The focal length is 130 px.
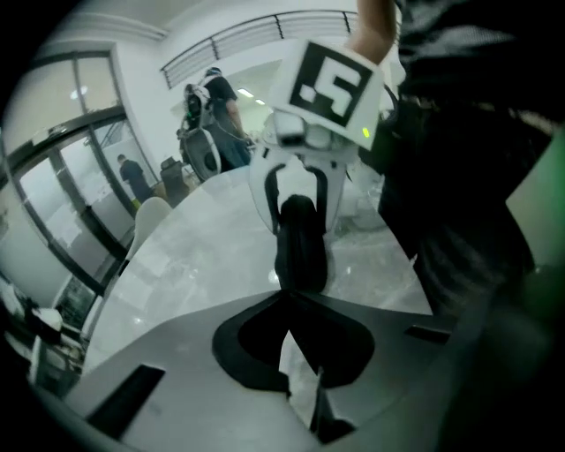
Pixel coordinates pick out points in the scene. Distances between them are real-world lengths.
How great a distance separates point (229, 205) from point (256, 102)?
647.7 cm

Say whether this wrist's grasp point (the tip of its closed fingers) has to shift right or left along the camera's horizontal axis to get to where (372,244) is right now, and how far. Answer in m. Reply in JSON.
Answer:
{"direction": "right", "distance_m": 0.121}

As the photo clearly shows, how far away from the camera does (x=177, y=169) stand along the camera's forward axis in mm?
1794

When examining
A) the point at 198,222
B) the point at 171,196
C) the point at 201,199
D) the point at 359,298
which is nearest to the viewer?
the point at 359,298

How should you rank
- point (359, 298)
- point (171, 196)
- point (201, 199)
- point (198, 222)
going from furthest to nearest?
point (171, 196) → point (201, 199) → point (198, 222) → point (359, 298)

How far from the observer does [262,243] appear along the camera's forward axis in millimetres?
219

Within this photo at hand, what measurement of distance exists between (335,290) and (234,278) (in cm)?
13.6

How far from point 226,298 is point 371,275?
18.7 cm

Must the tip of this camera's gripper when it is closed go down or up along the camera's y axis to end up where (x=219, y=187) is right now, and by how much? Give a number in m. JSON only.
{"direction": "up", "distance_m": 0.202}

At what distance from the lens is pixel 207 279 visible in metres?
0.183

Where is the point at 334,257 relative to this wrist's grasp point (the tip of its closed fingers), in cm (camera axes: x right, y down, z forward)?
(6.0, -1.0, 6.4)

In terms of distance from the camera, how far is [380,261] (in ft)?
0.498

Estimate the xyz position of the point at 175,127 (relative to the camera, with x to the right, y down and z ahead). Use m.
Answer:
(-2.715, -2.440, 2.306)

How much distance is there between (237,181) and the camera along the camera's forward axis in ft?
1.583

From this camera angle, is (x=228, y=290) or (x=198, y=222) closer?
(x=228, y=290)

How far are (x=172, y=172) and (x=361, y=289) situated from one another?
8.905 ft

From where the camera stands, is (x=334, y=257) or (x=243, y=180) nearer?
(x=334, y=257)

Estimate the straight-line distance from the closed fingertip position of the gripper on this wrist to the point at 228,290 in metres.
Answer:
0.108

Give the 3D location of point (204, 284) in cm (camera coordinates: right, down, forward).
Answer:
(-12.2, 9.0, 17.6)

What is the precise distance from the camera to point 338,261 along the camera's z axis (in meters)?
0.168

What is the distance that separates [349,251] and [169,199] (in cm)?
271.5

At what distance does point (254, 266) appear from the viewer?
0.188 m

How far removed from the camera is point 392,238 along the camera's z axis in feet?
0.565

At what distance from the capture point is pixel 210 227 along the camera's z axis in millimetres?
287

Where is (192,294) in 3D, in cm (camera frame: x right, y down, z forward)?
(-13.9, 10.5, 16.6)

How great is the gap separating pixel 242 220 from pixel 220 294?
15.9cm
